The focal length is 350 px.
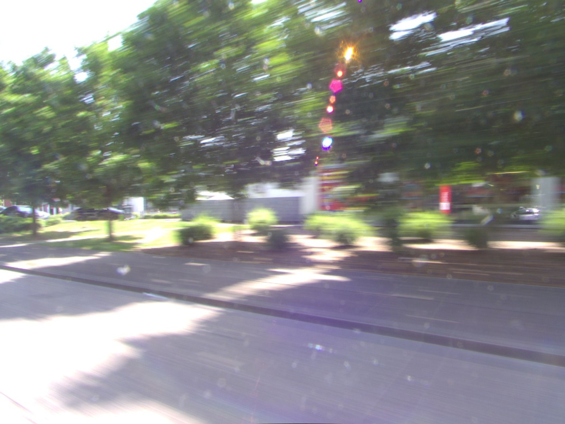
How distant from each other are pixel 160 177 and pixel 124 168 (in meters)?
1.66

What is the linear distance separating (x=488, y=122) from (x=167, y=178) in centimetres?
1113

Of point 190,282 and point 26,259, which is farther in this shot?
point 26,259

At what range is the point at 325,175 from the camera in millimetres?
19446

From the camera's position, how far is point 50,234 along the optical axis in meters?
20.7

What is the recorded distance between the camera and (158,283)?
24.4 ft

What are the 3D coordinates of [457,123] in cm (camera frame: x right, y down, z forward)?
(261, -128, 509)

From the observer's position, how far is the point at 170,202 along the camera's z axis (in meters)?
13.0

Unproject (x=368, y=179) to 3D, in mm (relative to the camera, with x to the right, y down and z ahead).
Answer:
(2226, -815, 8932)

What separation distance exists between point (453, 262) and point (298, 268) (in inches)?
145

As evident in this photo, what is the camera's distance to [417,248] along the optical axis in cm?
1029

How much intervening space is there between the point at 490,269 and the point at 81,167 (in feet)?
48.9

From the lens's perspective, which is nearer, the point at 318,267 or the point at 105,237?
the point at 318,267

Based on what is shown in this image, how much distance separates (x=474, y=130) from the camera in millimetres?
5683

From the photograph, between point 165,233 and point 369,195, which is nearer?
point 369,195

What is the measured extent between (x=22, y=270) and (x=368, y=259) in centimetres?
989

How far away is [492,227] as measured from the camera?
7679mm

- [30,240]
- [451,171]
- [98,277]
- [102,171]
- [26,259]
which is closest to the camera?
[451,171]

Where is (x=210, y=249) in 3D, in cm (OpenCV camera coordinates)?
(-246, 126, 1202)

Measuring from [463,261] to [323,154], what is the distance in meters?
4.38

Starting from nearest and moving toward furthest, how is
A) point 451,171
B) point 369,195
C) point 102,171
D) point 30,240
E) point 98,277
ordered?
point 451,171 < point 98,277 < point 369,195 < point 102,171 < point 30,240

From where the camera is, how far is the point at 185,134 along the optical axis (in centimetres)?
964

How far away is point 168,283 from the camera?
744 cm
